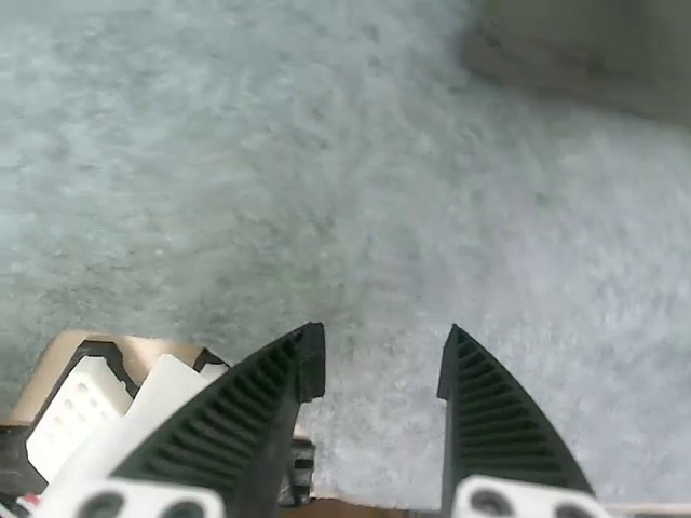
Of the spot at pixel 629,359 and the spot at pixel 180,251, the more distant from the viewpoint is the spot at pixel 629,359.
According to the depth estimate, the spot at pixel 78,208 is twenty centimetres from the camera.
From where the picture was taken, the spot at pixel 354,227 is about twenty-one centimetres away.
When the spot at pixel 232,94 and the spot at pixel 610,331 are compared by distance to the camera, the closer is the spot at pixel 232,94.
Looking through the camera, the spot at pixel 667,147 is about twenty-one centimetres away.
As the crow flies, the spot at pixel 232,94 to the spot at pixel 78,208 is eight centimetres.
